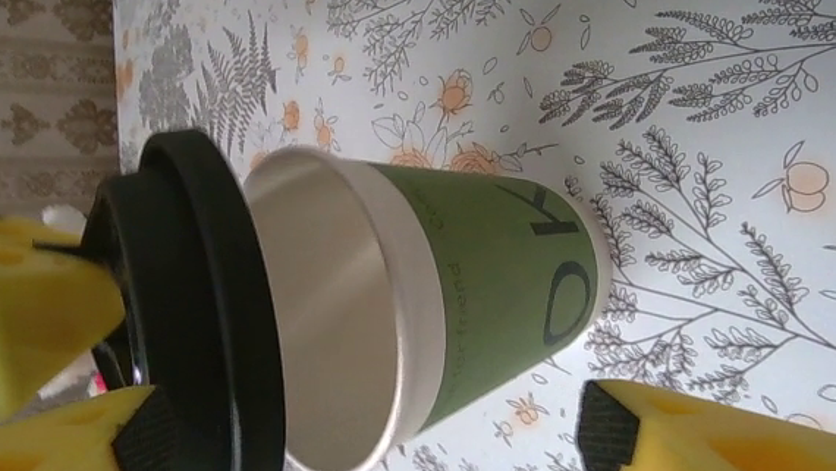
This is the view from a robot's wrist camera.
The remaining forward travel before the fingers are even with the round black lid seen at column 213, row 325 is 0.014 m.
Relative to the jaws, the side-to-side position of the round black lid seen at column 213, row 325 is 0.030 m left.
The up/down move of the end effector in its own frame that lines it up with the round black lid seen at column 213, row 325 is 0.006 m up.
